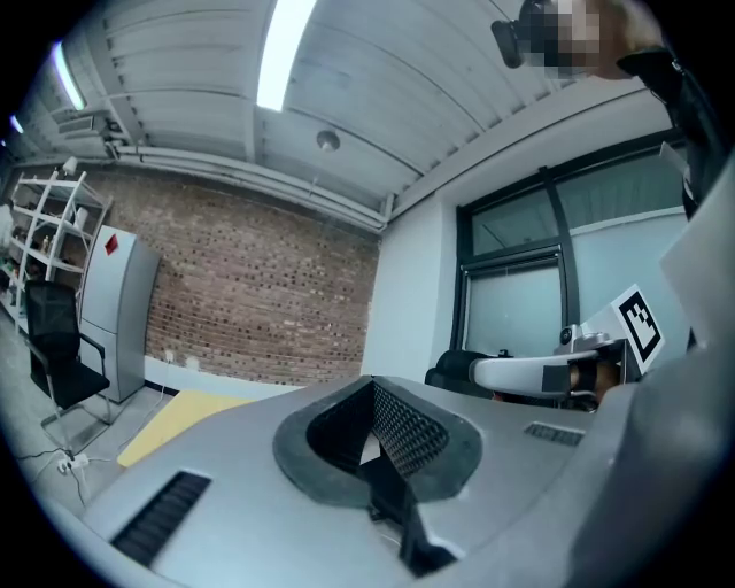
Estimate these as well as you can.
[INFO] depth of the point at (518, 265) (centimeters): 105
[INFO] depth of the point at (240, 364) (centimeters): 150
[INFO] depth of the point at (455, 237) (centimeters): 157
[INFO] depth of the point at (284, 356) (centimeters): 173
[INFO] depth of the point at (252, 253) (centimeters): 165
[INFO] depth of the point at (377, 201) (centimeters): 224
